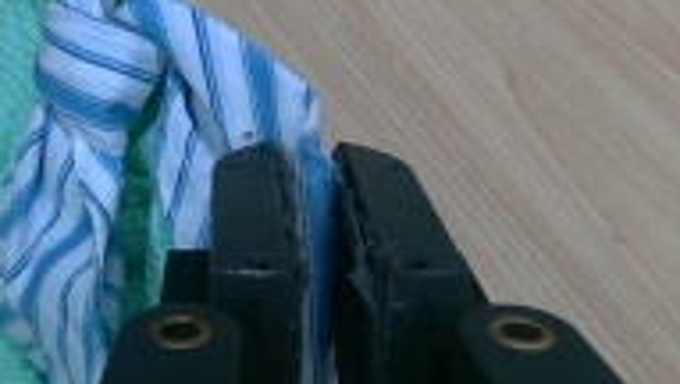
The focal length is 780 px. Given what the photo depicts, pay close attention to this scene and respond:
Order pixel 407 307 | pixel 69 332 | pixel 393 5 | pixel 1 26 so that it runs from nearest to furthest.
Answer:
pixel 407 307 → pixel 69 332 → pixel 1 26 → pixel 393 5

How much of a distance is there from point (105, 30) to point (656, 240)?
182 millimetres

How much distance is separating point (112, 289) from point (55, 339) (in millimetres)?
11

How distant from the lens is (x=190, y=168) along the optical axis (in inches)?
3.77

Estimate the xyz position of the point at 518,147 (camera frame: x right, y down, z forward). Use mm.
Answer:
(51, -13, 233)

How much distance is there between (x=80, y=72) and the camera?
92 mm

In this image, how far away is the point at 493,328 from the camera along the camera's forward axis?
73 millimetres

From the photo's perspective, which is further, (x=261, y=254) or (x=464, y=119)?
(x=464, y=119)

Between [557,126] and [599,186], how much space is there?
0.021 metres

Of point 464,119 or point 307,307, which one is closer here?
point 307,307

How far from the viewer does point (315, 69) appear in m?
0.232

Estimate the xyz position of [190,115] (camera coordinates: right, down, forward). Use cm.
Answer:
(-1.9, -1.0, 9.5)

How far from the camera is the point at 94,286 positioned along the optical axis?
0.095m

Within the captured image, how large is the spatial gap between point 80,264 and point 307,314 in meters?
0.031

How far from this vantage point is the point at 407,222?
8.3 cm

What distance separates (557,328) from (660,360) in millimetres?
160

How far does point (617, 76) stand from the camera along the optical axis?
0.813 ft

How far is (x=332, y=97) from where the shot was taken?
0.753 feet

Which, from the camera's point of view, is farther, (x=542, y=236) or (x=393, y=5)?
(x=393, y=5)

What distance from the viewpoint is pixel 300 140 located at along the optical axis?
0.090 m

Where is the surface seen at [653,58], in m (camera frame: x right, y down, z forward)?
(0.096, -0.042, 0.252)

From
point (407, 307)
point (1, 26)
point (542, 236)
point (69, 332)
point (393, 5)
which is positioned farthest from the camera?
point (393, 5)
